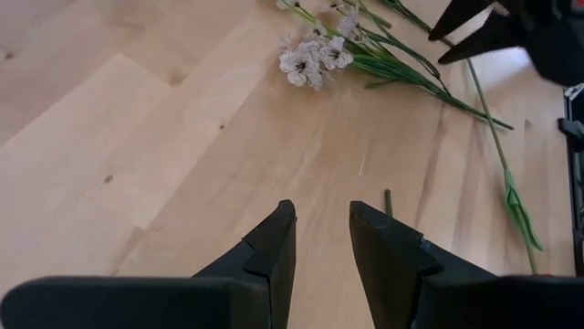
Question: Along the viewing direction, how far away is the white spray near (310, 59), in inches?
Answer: The white spray near (310, 59) sits about 9.6 inches away.

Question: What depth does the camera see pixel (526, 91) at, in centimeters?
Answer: That's 45.2 centimeters.

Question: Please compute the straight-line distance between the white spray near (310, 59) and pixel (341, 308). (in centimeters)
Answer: Straight line: 19.5 centimeters.

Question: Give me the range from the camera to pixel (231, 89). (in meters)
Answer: 0.243 meters.

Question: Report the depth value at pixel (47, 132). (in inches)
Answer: About 7.1 inches.

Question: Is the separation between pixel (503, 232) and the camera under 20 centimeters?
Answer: no

